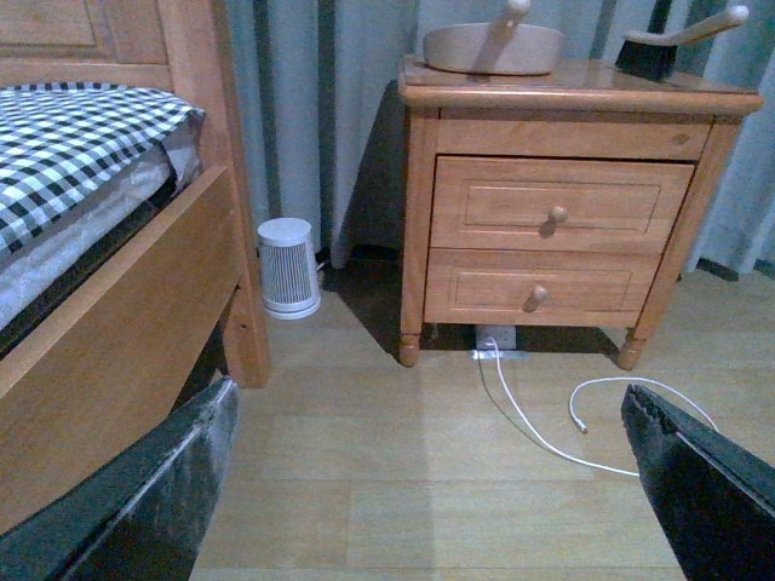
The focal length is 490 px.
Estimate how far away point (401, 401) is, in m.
0.853
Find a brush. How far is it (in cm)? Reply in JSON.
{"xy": [647, 55], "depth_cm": 79.8}
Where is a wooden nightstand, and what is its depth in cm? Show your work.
Position in the image: (561, 187)
Edge pixels: (406, 211), (701, 216)
Size in pixels = sqrt((701 - 406)^2 + (216 - 211)^2) = 295 px
Real size ≈ 46.0 cm
Distance = focal length * real size / size in pixels = 490 * 46.0 / 295 = 76.4 cm
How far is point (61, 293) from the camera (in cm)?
37.6
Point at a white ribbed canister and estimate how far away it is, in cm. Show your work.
Position in the image: (288, 266)
Edge pixels: (283, 218), (294, 319)
Size in pixels = sqrt((294 - 283)^2 + (319 - 218)^2) = 102 px
Real size ≈ 22.5 cm
Distance = focal length * real size / size in pixels = 490 * 22.5 / 102 = 108.1 cm
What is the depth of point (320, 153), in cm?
111.4
